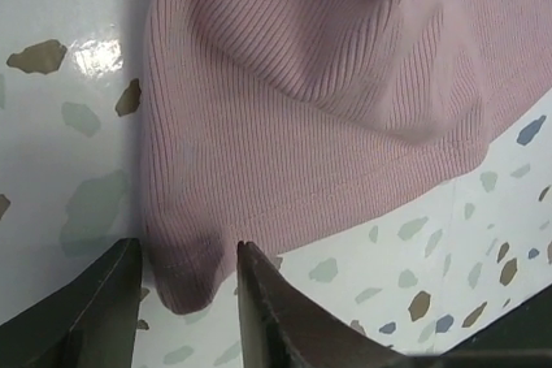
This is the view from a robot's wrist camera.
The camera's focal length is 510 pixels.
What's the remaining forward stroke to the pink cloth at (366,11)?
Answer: 0.014 meters
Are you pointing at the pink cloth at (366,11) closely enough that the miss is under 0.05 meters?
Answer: no
